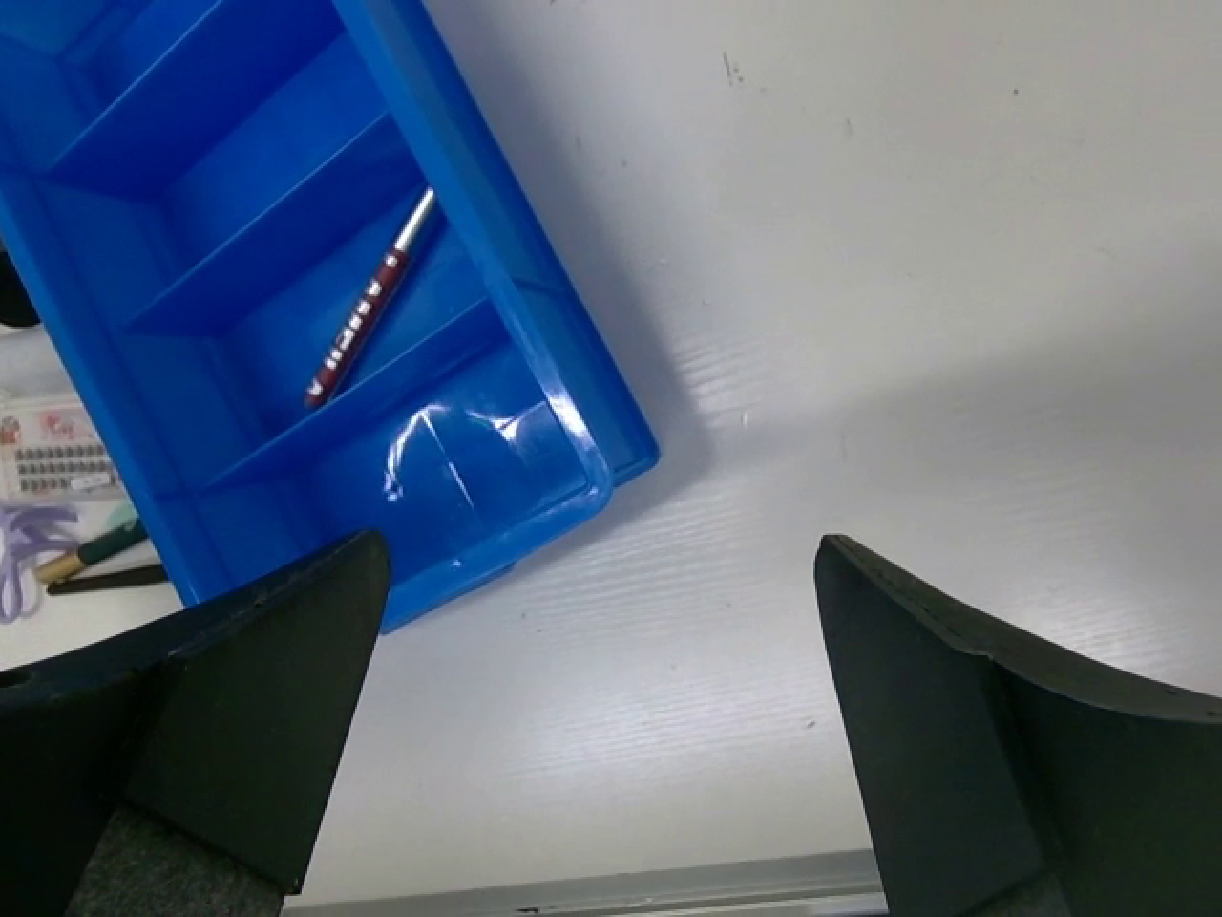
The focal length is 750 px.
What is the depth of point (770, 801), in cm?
33.5
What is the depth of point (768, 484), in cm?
32.0
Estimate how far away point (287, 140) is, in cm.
36.4
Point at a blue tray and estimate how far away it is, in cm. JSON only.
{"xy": [218, 161], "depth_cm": 37.7}
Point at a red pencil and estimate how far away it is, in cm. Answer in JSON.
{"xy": [367, 310], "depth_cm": 35.0}
